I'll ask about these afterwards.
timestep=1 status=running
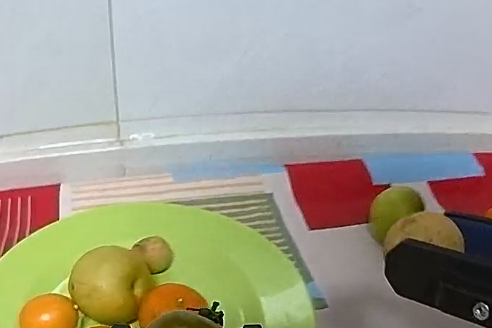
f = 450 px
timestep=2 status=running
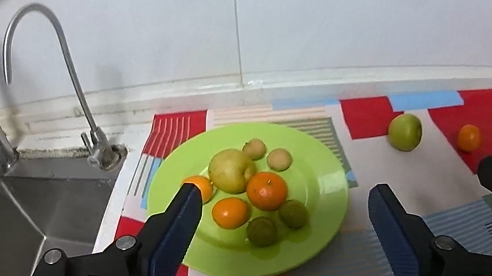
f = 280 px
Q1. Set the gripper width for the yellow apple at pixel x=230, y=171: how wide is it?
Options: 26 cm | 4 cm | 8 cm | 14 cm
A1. 4 cm

